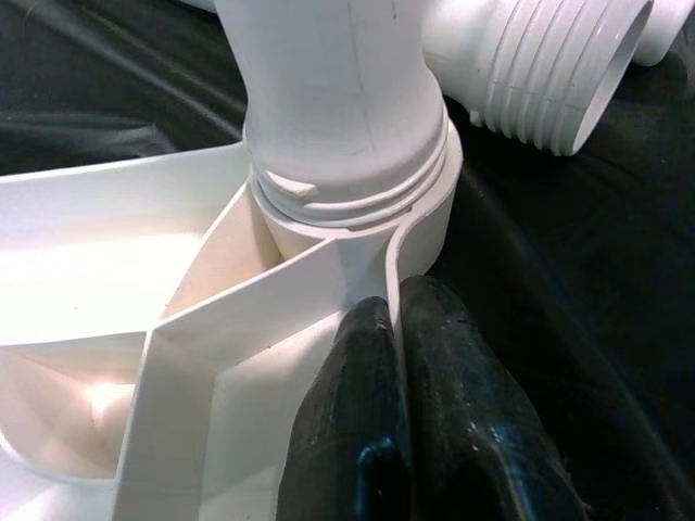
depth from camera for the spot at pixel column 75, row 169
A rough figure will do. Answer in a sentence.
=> Its depth is about 15 cm.
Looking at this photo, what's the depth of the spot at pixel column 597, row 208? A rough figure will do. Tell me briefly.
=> About 14 cm from the camera.
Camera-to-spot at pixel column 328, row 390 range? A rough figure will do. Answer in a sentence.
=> It's roughly 6 cm from the lens.
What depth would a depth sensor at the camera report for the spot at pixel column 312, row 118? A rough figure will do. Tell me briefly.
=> About 9 cm from the camera.
